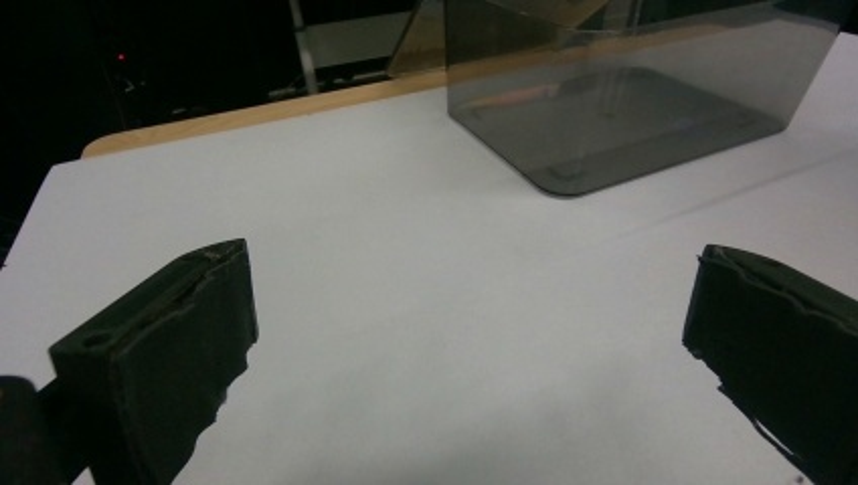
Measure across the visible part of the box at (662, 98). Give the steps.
True span ≈ 25.6 cm
Opposite edges: (448, 98), (802, 98)
Span in pixels = 802 - 448 = 354 px
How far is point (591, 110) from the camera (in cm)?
23.7
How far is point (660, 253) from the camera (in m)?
0.234
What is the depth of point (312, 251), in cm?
24.7
